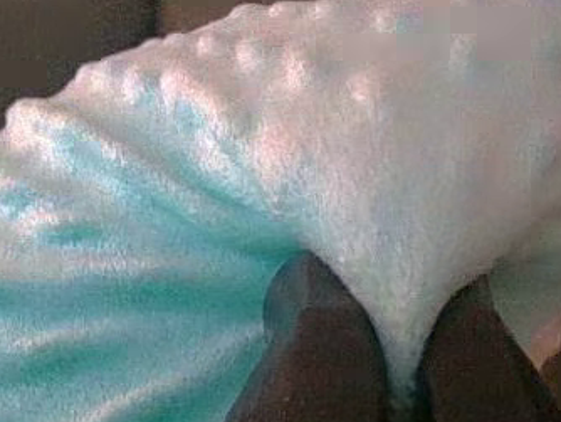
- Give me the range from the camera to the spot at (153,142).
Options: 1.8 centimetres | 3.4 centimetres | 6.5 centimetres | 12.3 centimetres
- 12.3 centimetres
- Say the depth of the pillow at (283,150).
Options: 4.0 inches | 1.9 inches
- 4.0 inches
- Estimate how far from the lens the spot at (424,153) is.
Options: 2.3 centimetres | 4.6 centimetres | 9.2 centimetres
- 9.2 centimetres
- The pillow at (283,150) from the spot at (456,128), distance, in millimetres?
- 25 millimetres
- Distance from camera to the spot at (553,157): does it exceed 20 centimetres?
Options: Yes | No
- No
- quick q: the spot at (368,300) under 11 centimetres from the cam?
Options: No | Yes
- Yes
